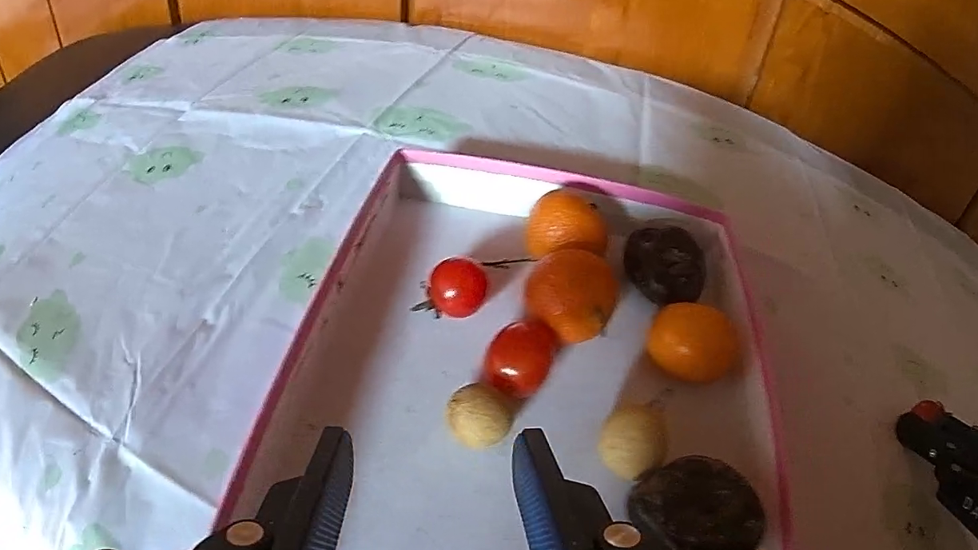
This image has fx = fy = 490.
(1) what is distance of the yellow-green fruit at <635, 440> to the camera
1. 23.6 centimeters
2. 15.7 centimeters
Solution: 2
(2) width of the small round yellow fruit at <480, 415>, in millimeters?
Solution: 22 millimeters.
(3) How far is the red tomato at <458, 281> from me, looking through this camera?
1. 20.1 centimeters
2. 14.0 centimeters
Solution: 1
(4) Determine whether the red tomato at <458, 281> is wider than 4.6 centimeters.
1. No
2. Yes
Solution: 1
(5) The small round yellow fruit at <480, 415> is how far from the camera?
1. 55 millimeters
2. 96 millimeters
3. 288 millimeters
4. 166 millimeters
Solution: 4
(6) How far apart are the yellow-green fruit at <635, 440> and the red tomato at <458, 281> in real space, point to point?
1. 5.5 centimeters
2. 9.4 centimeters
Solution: 2
